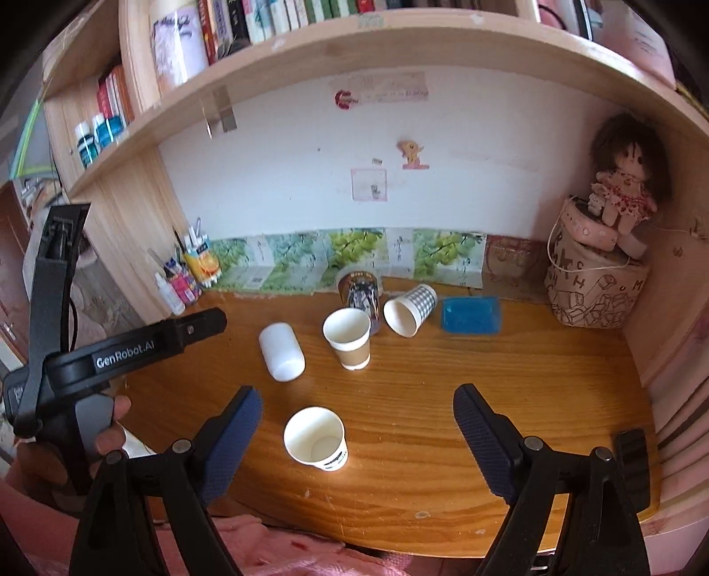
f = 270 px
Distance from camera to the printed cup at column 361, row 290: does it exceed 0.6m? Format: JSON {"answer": false}
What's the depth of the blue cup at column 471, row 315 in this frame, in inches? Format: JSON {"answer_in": 17.0}
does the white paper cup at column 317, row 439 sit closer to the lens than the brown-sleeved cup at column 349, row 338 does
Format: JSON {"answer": true}
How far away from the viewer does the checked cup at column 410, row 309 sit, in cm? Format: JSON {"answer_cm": 43.8}
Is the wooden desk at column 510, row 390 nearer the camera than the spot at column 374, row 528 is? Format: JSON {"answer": false}
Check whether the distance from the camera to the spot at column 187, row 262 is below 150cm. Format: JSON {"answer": true}
